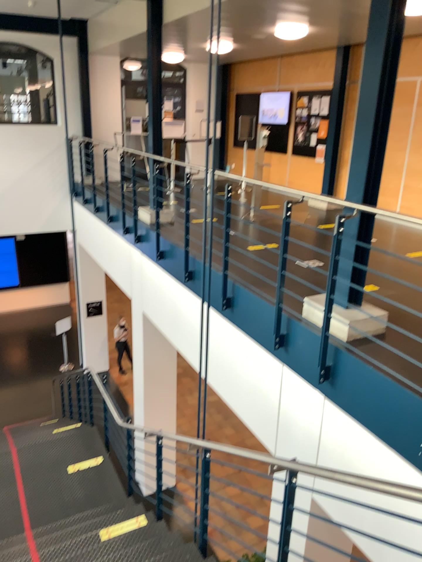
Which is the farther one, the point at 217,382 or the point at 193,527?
the point at 217,382

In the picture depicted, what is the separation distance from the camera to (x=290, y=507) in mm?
2262

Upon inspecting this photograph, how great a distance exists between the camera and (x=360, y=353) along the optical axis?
3111 millimetres

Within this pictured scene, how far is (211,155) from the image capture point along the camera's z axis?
8.54 feet

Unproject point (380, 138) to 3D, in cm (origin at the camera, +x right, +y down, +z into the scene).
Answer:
(114, -91, 312)

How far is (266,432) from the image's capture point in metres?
4.19

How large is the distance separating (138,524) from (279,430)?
1.41 metres

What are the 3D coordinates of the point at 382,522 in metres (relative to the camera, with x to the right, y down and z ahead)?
(1.10, 1.58, 2.97)

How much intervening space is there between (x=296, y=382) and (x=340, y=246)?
4.21 feet

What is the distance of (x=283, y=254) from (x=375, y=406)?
1.20 meters

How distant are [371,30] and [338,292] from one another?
170cm

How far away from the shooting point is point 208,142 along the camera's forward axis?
2582 mm

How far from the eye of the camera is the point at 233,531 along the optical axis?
9.91 ft

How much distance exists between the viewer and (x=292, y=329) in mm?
3682

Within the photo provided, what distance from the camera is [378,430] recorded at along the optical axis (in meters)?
2.96

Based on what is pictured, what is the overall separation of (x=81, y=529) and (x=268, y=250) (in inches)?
123

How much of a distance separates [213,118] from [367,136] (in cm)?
117

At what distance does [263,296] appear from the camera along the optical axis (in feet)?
14.1

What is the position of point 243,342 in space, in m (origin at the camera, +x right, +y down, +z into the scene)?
(0.32, 0.64, 4.43)
